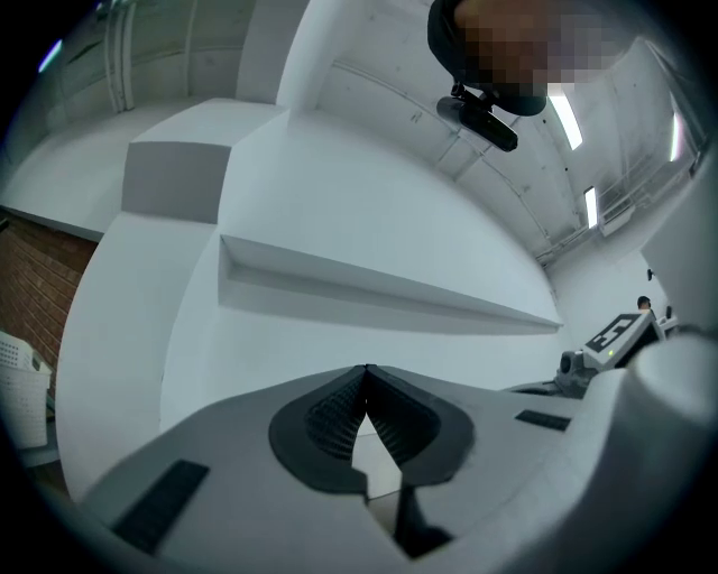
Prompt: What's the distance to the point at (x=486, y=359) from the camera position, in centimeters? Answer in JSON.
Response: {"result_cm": 82}

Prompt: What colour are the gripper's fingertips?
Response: The gripper's fingertips are black.

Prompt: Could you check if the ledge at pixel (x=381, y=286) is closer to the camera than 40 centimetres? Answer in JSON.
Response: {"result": false}

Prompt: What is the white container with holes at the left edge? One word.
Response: Basket

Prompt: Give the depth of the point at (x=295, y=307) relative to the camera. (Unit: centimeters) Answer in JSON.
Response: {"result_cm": 52}

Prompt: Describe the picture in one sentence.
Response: A fisheye view over a gripper with black fingertips shows a white wall with a long recess, a ceiling with strip lights, and a person partly visible at the top wearing a dark cap with a device attached.

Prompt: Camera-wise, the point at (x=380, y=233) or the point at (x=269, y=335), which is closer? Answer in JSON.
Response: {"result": "point at (x=269, y=335)"}

